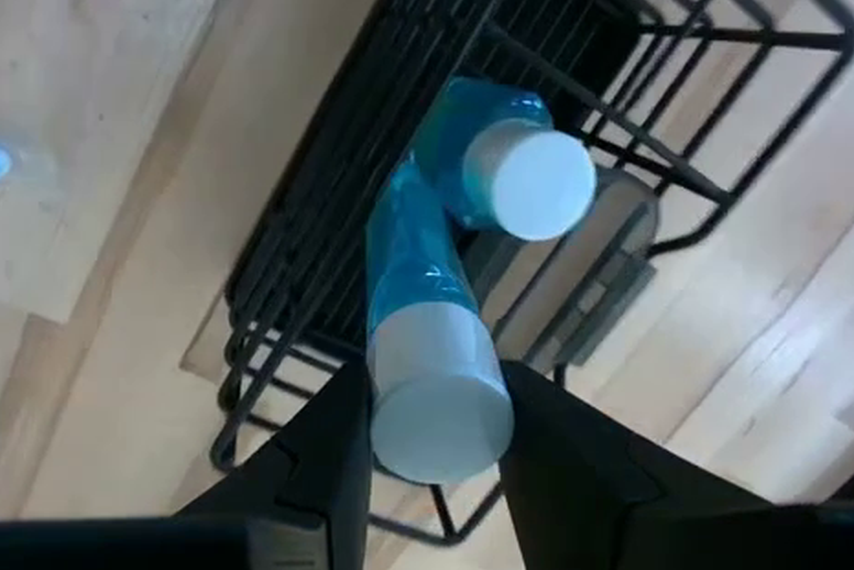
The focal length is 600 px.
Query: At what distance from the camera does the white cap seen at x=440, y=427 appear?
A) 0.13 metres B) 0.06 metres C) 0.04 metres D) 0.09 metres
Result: D
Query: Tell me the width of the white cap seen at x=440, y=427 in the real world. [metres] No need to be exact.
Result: 0.02 metres
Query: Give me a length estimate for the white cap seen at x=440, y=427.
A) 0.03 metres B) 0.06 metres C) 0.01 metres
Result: A
